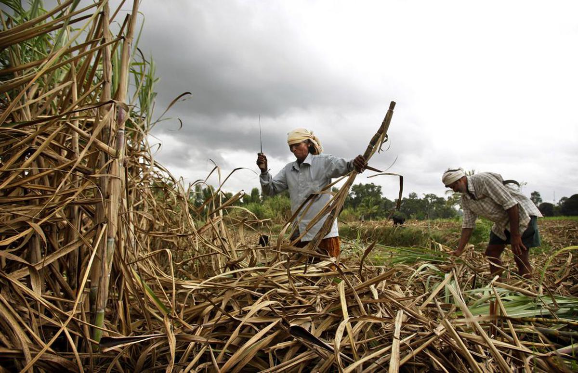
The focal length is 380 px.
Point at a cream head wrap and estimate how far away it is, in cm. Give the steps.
Position in the image: (303, 137)
Endpoints: (288, 133), (322, 147)
Span in pixels = sqrt((322 - 288)**2 + (147 - 133)**2) = 37 px
Real span ~ 27.8 cm
Depth = focal length * real span / span in pixels = 380 * 27.8 / 37 = 285.5 cm
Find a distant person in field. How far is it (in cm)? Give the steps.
Position in the image: (308, 184)
Endpoints: (297, 128), (330, 256)
Span in pixels = sqrt((330 - 297)**2 + (256 - 128)**2) = 132 px
Real span ~ 98.6 cm
Depth = focal length * real span / span in pixels = 380 * 98.6 / 132 = 283.8 cm
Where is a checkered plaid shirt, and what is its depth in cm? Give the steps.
Position in the image: (494, 203)
Endpoints: (462, 193), (541, 216)
Span in pixels = sqrt((541 - 462)**2 + (216 - 193)**2) = 82 px
Real span ~ 62.7 cm
Depth = focal length * real span / span in pixels = 380 * 62.7 / 82 = 290.6 cm
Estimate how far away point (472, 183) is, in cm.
297.1
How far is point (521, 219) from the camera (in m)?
2.841
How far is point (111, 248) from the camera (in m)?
1.202
